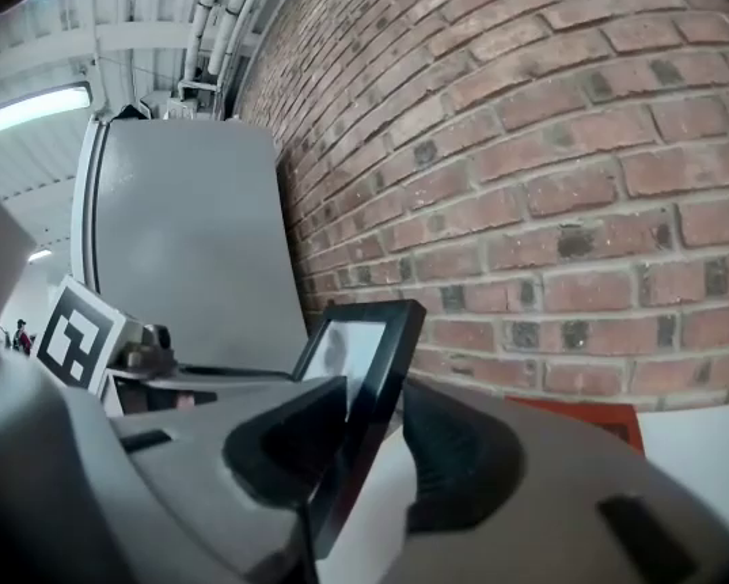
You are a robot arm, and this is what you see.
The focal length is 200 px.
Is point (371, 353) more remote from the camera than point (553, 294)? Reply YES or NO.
NO.

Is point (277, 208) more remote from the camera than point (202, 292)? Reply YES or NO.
YES.

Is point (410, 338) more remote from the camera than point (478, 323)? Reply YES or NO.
NO.

